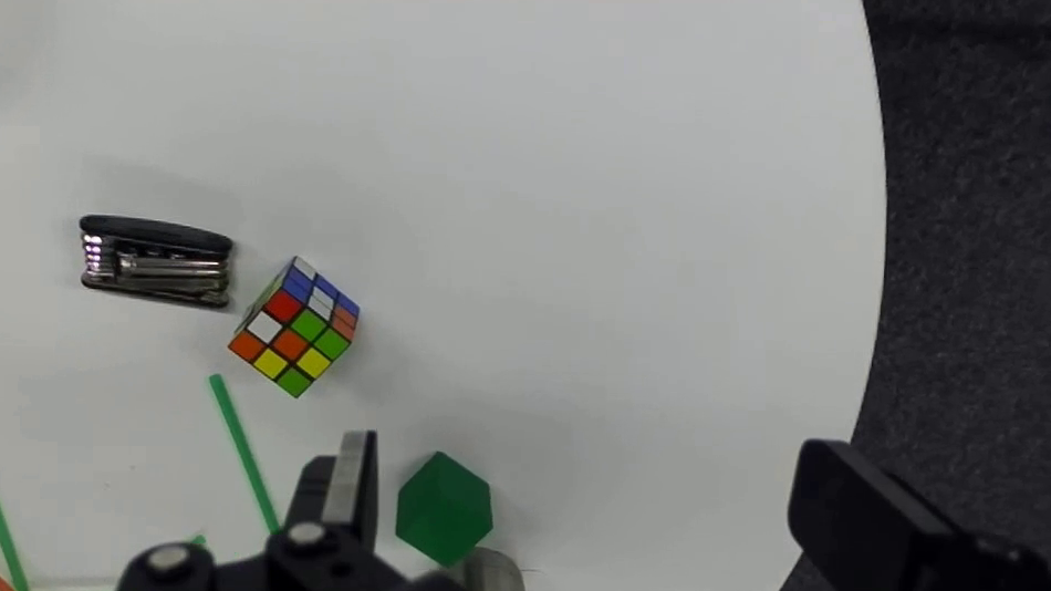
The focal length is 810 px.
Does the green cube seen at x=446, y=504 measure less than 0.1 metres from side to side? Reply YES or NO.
YES

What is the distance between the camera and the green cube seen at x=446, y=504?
55 centimetres

